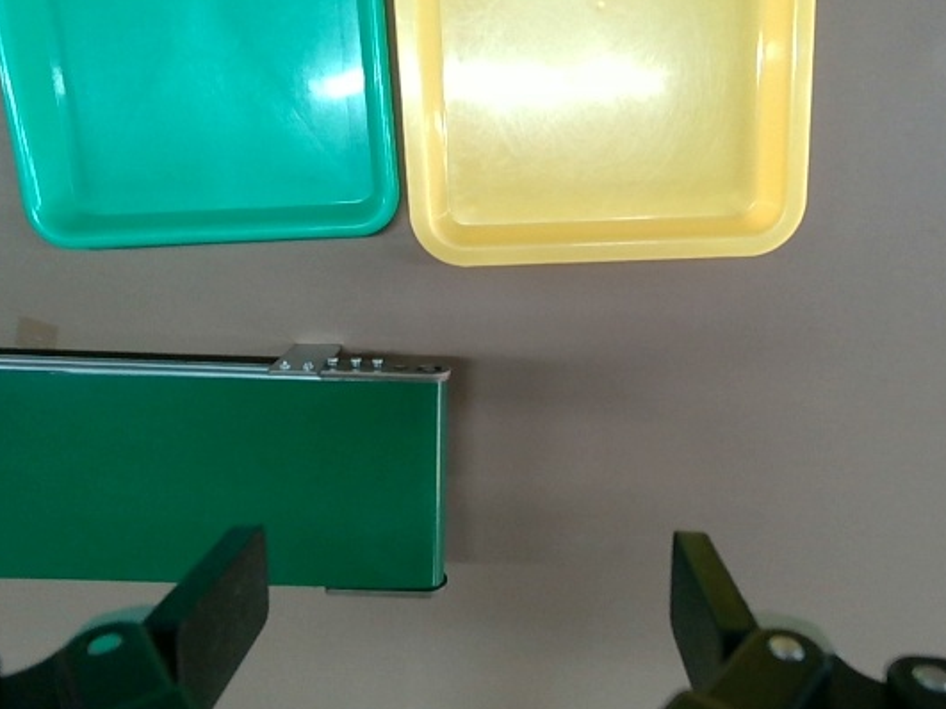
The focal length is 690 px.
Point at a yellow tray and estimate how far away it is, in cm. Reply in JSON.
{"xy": [606, 22], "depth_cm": 45.9}
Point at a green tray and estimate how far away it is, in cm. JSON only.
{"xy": [186, 13], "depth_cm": 45.8}
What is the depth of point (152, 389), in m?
0.440
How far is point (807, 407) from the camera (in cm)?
51.9
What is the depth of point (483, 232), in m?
0.480
